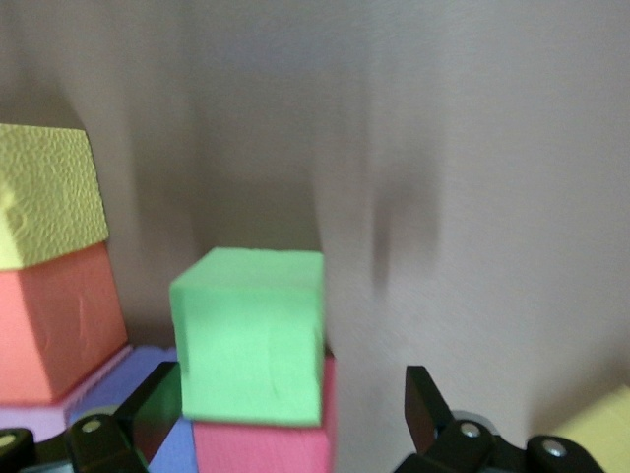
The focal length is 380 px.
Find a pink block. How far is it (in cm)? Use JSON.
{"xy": [228, 447], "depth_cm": 16.1}
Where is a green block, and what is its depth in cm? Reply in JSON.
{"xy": [248, 305], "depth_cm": 14.5}
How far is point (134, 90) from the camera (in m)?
0.192
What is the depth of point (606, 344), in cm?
19.9
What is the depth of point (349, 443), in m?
0.227
